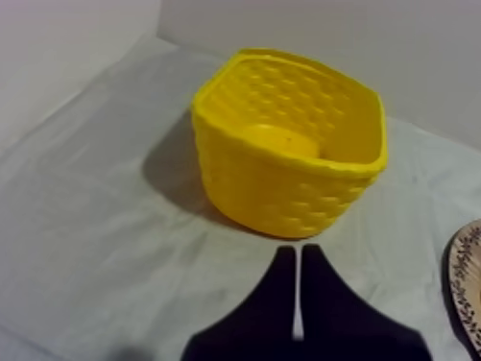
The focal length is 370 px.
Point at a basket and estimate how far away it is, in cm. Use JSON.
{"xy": [290, 119], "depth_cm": 52.8}
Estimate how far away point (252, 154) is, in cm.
30.2
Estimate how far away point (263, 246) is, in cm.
36.7
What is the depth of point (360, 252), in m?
0.40
